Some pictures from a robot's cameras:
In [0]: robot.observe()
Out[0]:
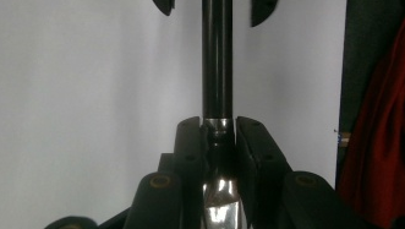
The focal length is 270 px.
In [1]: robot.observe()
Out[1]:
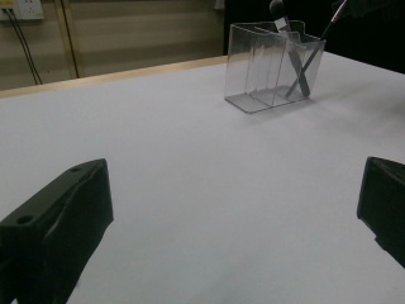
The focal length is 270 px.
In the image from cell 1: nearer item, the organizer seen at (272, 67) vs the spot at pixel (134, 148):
The spot at pixel (134, 148).
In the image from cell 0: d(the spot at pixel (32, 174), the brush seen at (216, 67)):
4.9 in.
